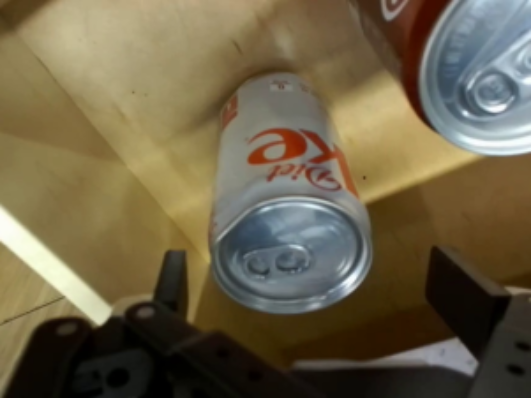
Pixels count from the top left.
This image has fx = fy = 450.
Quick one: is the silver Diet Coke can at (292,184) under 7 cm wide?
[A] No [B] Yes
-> [B]
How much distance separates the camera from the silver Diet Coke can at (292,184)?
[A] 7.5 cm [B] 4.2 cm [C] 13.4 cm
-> [C]
